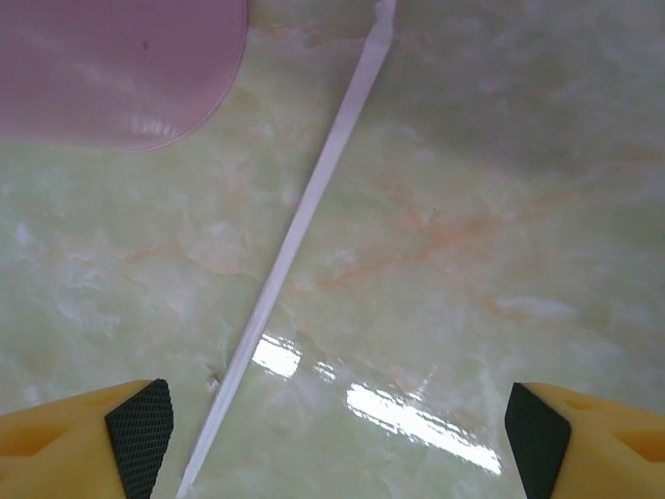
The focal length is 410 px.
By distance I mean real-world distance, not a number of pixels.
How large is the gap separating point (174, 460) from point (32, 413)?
6.11 inches

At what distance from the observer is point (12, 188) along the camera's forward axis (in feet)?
0.617

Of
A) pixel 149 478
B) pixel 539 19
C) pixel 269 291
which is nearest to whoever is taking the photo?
pixel 149 478

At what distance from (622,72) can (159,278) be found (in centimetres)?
20.1

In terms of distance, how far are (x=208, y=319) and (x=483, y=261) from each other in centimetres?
12.3

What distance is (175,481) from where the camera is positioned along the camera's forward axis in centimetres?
20.8

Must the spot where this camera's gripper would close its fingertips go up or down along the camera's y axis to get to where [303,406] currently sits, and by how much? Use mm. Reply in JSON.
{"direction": "down", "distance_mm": 43}

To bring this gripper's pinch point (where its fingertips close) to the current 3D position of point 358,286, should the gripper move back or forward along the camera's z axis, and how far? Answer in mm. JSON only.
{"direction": "forward", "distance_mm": 77}

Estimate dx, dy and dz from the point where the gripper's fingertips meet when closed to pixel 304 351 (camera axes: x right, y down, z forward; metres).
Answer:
(-0.013, 0.016, 0.087)

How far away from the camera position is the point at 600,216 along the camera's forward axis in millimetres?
153

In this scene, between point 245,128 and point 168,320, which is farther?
point 168,320

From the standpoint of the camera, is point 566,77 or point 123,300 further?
point 123,300

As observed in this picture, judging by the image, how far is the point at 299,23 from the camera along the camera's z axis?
0.155 metres

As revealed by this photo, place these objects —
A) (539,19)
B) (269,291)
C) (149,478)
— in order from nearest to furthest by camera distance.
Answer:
(149,478)
(539,19)
(269,291)

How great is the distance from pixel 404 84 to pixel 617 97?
7.6 cm

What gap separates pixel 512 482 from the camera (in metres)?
0.180

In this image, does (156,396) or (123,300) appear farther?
(123,300)

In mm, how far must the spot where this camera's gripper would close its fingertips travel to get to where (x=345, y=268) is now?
80

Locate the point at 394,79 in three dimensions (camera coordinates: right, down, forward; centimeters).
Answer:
(2.3, -6.4, 15.4)

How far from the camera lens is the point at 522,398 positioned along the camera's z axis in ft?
0.285

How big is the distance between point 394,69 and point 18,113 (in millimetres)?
119

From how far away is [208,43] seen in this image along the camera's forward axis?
13.6cm

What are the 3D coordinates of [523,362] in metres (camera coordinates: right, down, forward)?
(0.079, 0.047, 0.169)

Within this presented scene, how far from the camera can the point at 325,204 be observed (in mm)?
168

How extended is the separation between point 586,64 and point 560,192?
45 millimetres

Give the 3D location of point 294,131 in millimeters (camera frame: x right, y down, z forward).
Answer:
(-15, -47, 164)

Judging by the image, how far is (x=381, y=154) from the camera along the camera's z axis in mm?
161
